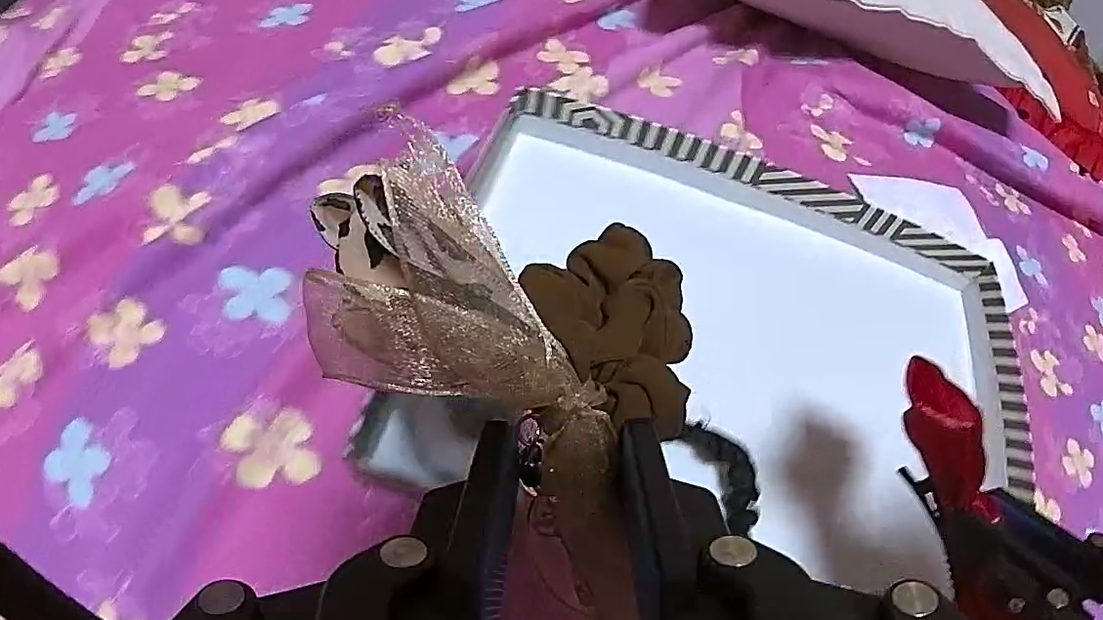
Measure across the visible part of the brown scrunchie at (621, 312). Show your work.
Actual size ≈ 5.5 cm
Edges: (579, 244), (686, 415)
Size in the image = √((686 - 579)² + (415 - 244)²) = 202 px
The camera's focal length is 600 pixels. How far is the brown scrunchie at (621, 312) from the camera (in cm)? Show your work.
Distance = focal length · actual size / size in the image = 600 · 5.5 / 202 = 16.3 cm
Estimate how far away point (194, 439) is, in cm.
22.0
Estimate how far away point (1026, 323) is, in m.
0.368
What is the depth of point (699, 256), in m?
0.331
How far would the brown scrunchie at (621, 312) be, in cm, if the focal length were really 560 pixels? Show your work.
Distance = focal length · actual size / size in the image = 560 · 5.5 / 202 = 15.2 cm
